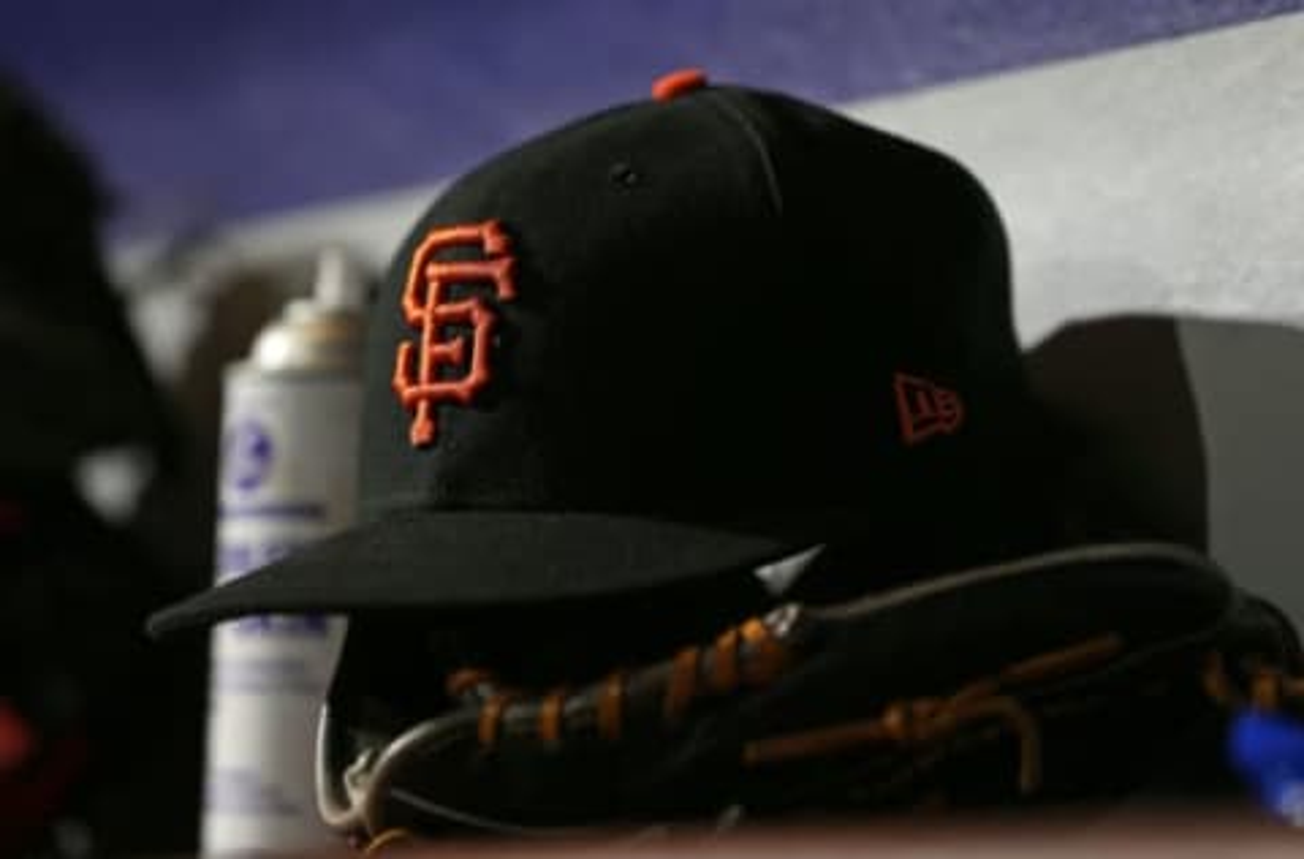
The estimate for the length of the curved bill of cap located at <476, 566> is 0.16 m.
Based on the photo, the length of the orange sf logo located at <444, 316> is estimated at 0.06 m.
